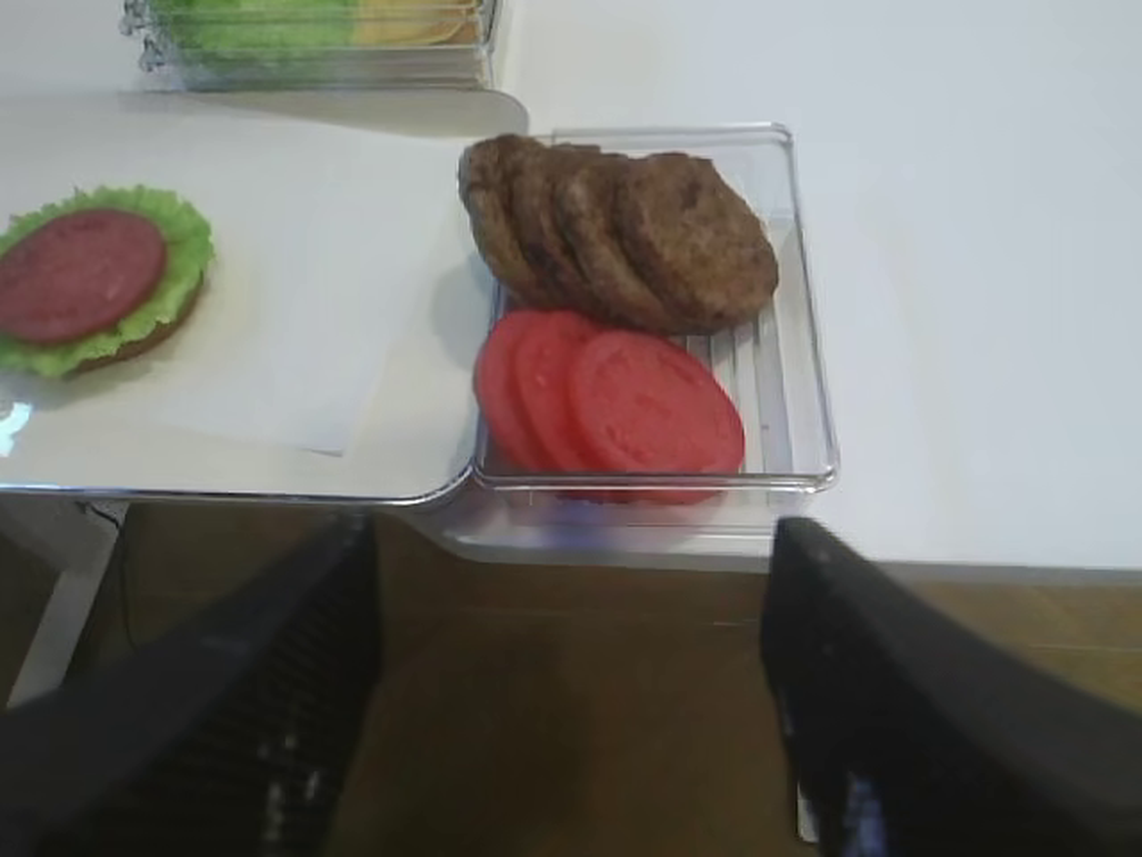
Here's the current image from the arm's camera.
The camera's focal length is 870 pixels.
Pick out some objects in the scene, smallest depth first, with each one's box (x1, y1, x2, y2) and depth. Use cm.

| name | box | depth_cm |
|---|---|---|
| red tomato slice | [475, 311, 548, 471] | 32.9 |
| red tomato slice | [514, 311, 601, 471] | 35.1 |
| red tomato slice | [567, 330, 744, 473] | 35.3 |
| brown meat patty | [510, 146, 608, 316] | 36.1 |
| brown meat patty | [555, 157, 682, 334] | 36.5 |
| brown meat patty | [459, 136, 555, 307] | 36.6 |
| brown meat patty | [614, 154, 778, 332] | 38.2 |
| clear plastic tray | [473, 123, 839, 523] | 39.8 |
| brown meat patty | [70, 280, 205, 377] | 41.1 |
| white cutting board | [0, 95, 491, 502] | 41.4 |
| green lettuce leaf | [0, 187, 214, 377] | 42.6 |
| clear plastic tray | [121, 0, 501, 91] | 48.0 |

